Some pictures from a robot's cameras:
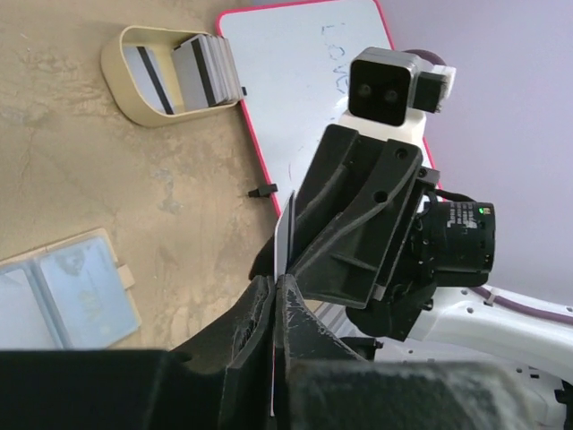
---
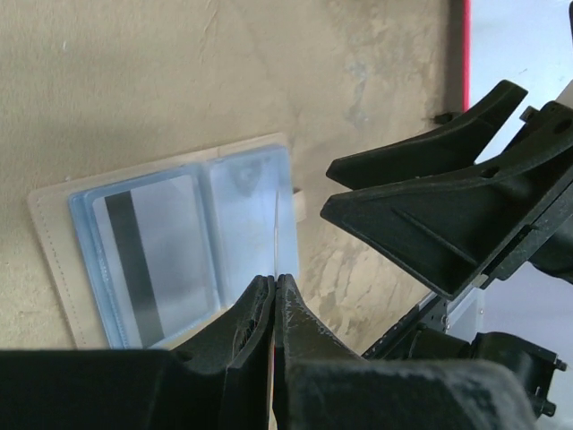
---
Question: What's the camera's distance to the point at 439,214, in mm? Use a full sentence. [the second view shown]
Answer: The range from the camera to the point at 439,214 is 185mm.

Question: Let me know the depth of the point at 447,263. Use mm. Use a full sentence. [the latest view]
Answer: Along the camera's viewing axis, the point at 447,263 is 193mm out.

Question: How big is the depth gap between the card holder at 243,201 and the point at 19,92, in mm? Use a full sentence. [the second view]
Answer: The depth gap between the point at 19,92 and the farther card holder at 243,201 is 81mm.

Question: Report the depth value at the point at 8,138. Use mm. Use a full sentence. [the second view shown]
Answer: The distance from the camera to the point at 8,138 is 158mm.

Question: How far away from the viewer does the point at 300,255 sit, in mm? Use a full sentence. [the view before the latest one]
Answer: Looking through the camera, the point at 300,255 is about 186mm away.

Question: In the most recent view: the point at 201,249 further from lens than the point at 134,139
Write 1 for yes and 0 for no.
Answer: 1

